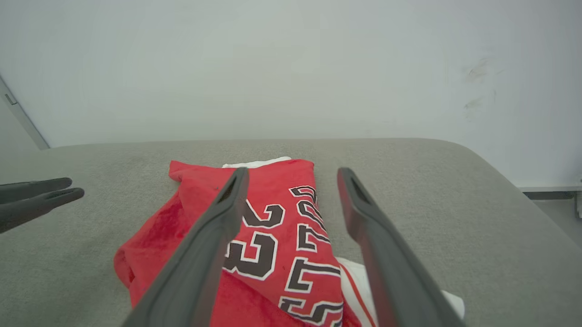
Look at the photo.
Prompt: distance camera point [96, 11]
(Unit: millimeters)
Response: 531

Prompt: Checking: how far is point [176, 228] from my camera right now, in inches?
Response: 11.1

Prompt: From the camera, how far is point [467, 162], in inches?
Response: 16.3

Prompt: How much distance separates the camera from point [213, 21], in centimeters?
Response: 52.9

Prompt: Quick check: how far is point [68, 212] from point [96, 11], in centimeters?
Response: 52.0

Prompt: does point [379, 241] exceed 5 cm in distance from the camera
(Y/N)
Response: Y

